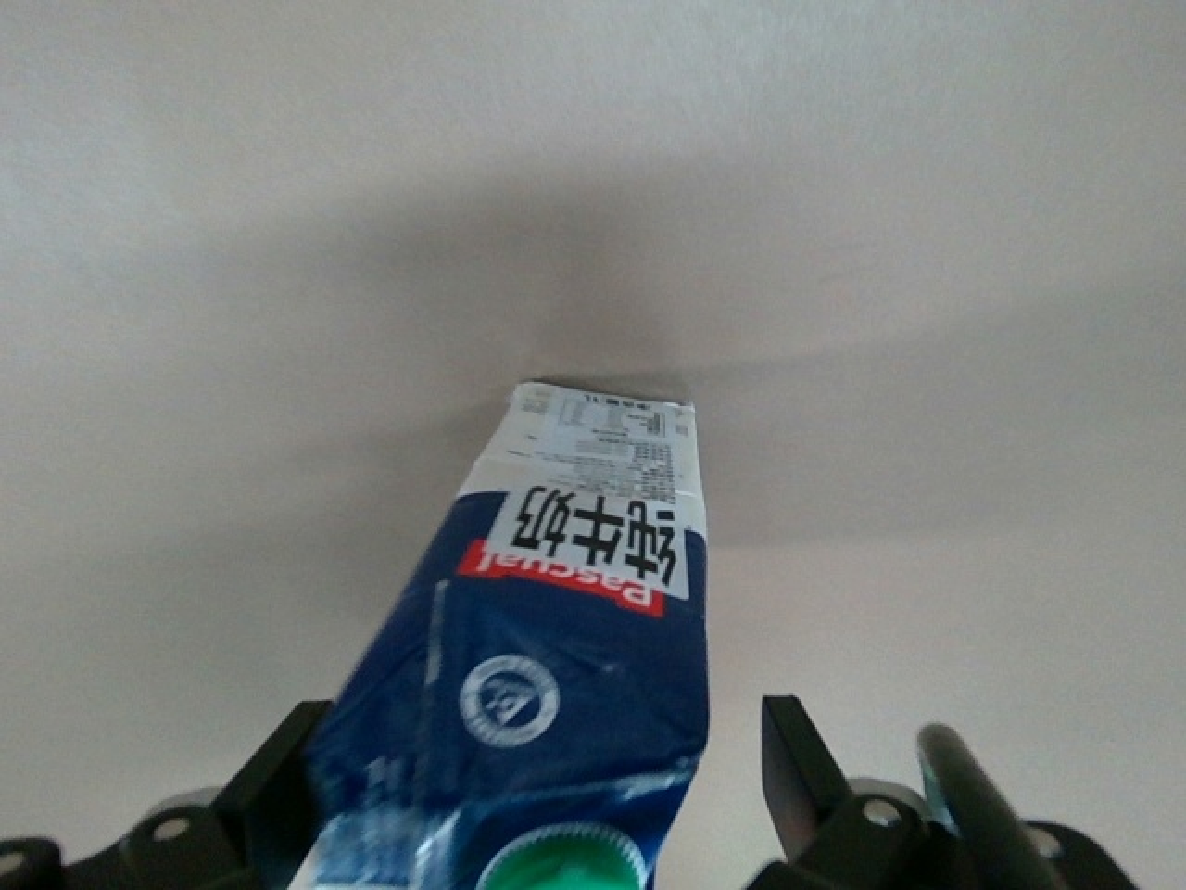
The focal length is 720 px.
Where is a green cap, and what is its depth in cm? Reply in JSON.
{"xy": [575, 853], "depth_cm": 12.4}
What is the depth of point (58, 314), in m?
0.294
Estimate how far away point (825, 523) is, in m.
0.317
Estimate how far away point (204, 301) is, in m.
0.288
